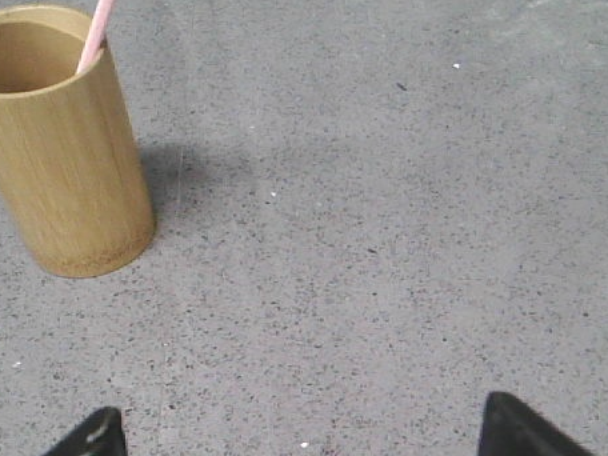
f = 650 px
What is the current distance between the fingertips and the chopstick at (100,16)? About 10.0 inches
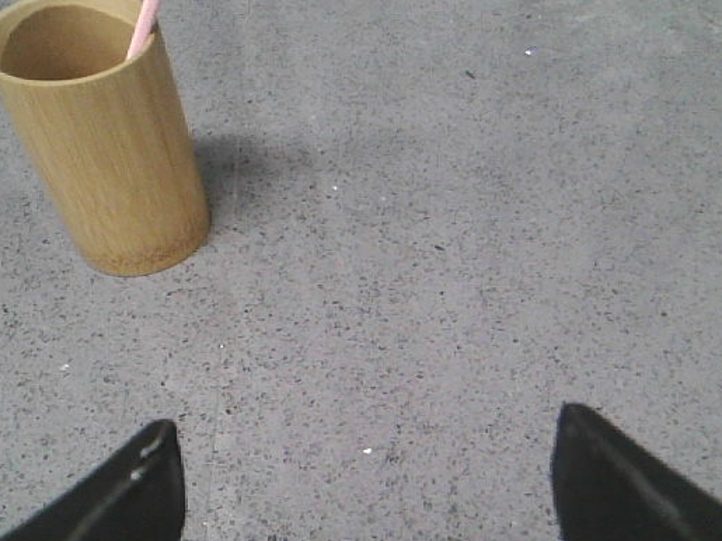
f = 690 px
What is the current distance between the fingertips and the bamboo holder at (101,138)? About 9.7 inches
